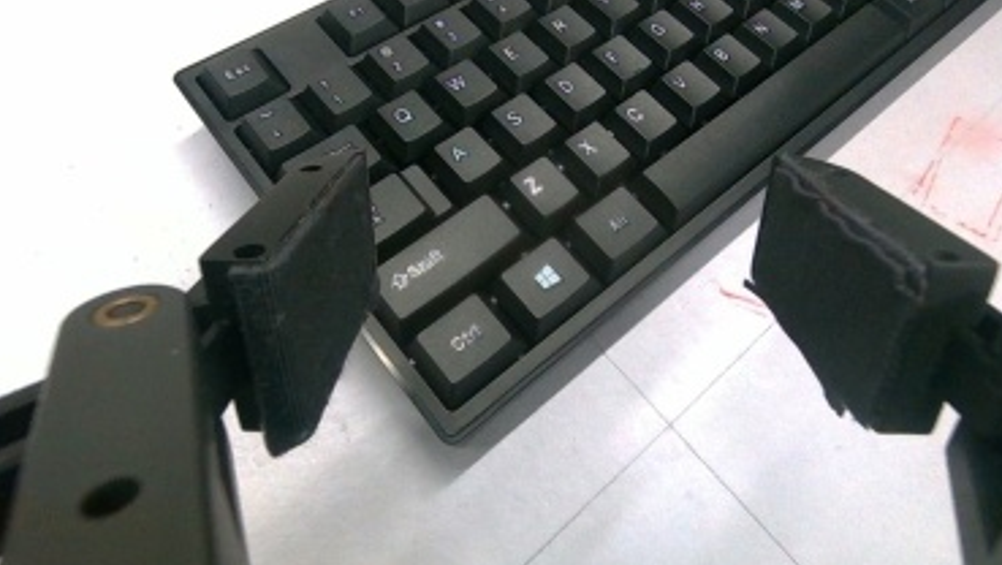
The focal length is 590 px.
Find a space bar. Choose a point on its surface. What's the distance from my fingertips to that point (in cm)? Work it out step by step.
Where the fingertips would meet: at (553, 221), depth ≈ 10.8 cm
Space bar: at (701, 169), depth ≈ 15.7 cm
Ahead = object depth - fingertip depth = 15.7 - 10.8 = 4.9 cm
Right of the fingertips ≈ 4.2 cm
Down from the fingertips ≈ -1.6 cm
Straight-line distance = √(ahead² + right² + down²) = √(4.9² + 4.2² + (-1.6)²) = 6.6 cm
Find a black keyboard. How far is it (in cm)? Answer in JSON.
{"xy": [571, 77], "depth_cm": 16.6}
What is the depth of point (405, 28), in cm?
17.6
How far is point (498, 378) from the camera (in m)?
0.130
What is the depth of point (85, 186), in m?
0.162
